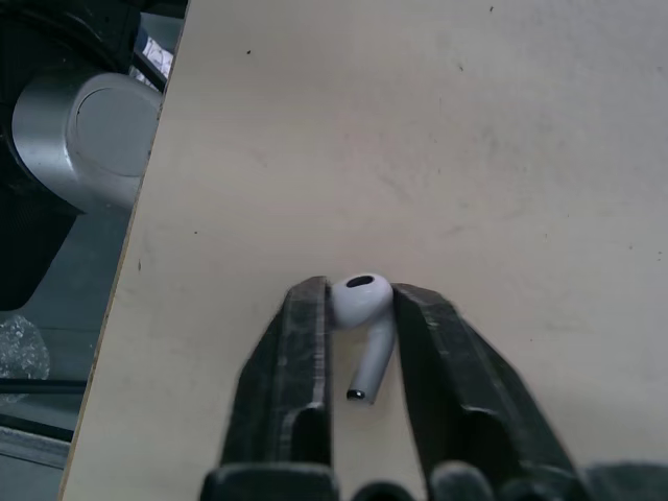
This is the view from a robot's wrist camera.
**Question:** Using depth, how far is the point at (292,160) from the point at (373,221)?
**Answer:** The segment joining the point at (292,160) and the point at (373,221) has a length of 28 mm.

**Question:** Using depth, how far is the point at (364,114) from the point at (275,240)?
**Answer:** The segment joining the point at (364,114) and the point at (275,240) has a length of 42 mm.

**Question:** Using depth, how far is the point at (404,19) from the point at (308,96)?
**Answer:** The segment joining the point at (404,19) and the point at (308,96) has a length of 35 mm.

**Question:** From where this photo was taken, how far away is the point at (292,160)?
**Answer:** From the lens, the point at (292,160) is about 111 mm away.

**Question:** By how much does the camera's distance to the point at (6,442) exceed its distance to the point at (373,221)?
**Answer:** The point at (6,442) is more remote from the camera than the point at (373,221) by 611 mm.

